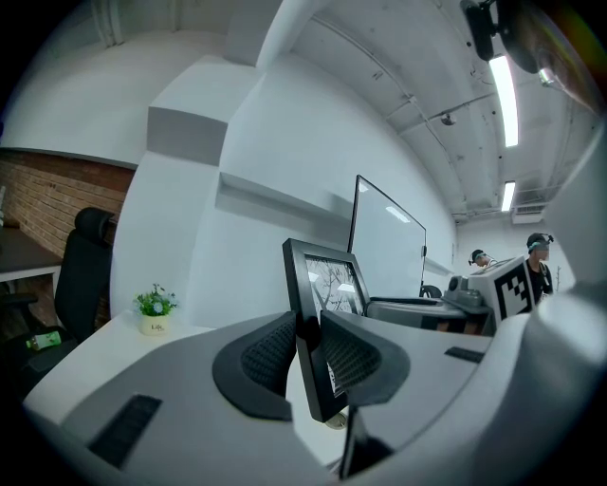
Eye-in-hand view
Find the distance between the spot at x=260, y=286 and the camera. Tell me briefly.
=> It's roughly 833 mm from the lens.
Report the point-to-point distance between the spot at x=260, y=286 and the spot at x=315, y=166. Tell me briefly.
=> Best guess: 843 mm.
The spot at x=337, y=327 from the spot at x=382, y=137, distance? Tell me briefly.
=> I'd say 2110 mm.
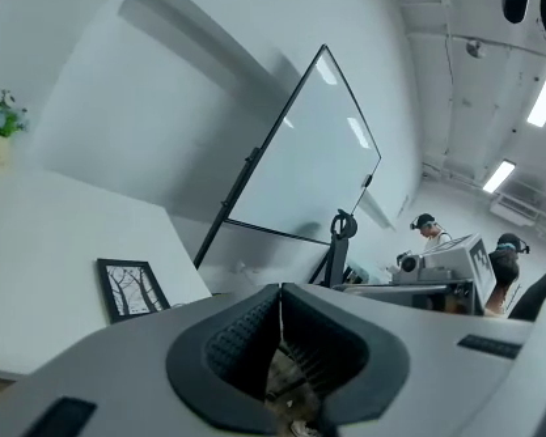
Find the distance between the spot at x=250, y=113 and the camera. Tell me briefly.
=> It's roughly 974 mm from the lens.
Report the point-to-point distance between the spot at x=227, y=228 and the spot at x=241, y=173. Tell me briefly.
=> Best guess: 546 mm.
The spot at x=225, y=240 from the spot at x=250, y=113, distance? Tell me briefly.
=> I'd say 803 mm.
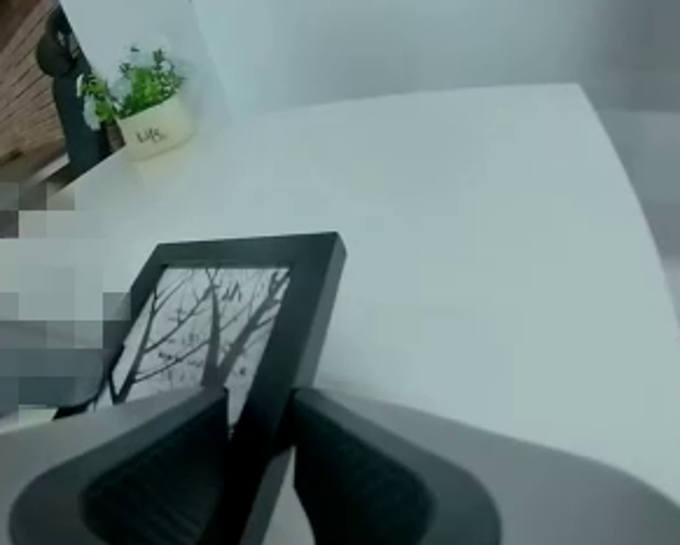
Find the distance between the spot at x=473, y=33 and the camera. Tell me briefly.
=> It's roughly 503 mm from the lens.
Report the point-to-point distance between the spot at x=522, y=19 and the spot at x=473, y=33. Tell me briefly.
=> Best guess: 82 mm.
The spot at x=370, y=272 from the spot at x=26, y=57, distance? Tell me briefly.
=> I'd say 1767 mm.
